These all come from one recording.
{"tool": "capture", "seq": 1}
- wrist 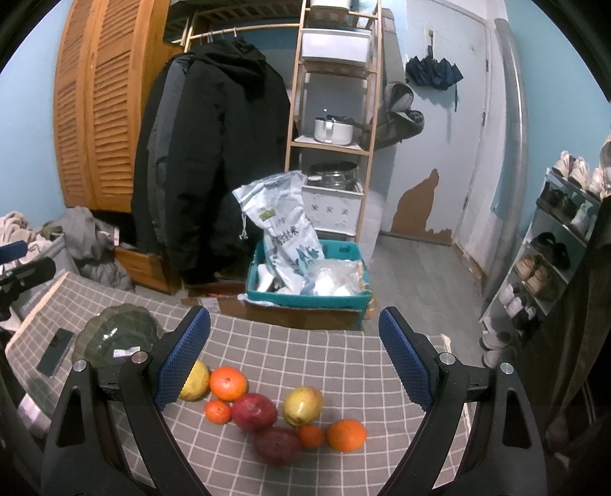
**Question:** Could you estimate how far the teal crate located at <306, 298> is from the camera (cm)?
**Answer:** 61.8 cm

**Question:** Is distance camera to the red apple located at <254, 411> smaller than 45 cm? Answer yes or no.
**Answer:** yes

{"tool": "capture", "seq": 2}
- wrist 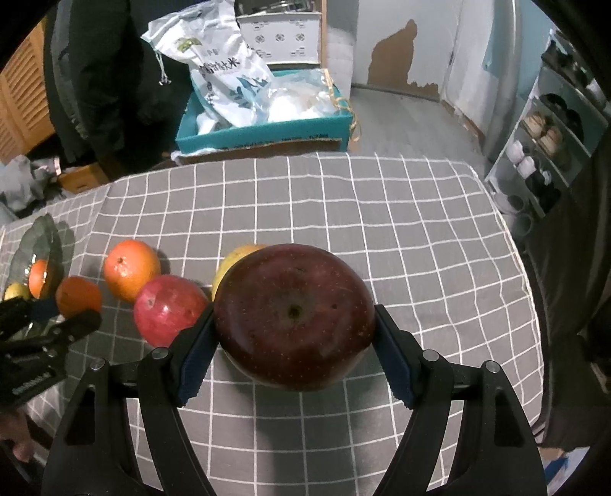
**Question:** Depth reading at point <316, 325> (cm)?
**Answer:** 8.1 cm

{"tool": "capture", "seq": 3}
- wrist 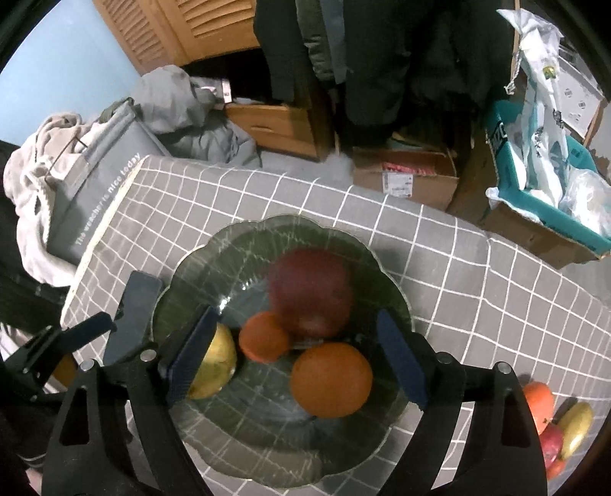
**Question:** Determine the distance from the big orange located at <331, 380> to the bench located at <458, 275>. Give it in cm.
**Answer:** 14.7 cm

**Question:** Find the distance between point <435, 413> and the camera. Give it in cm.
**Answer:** 4.4 cm

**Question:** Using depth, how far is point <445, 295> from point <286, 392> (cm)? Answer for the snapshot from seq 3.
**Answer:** 17.3 cm

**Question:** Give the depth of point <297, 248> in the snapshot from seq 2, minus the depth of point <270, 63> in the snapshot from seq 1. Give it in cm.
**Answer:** -74.4 cm

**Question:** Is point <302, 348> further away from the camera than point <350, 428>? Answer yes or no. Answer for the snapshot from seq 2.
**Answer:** no

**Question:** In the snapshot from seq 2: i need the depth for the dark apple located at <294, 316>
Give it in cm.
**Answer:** 8.4 cm

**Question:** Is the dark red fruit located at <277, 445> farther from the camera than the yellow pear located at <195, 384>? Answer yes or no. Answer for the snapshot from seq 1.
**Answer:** no

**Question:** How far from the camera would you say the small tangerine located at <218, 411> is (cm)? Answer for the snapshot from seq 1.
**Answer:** 29.3 cm

